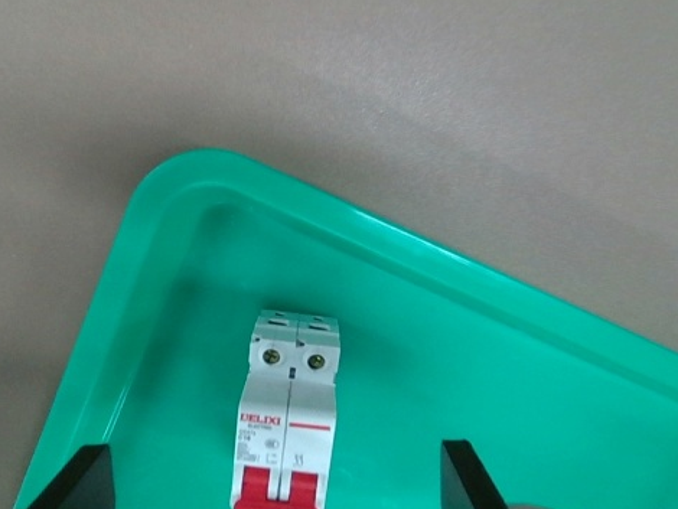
| the breaker fingertip range | 3.5 cm. |
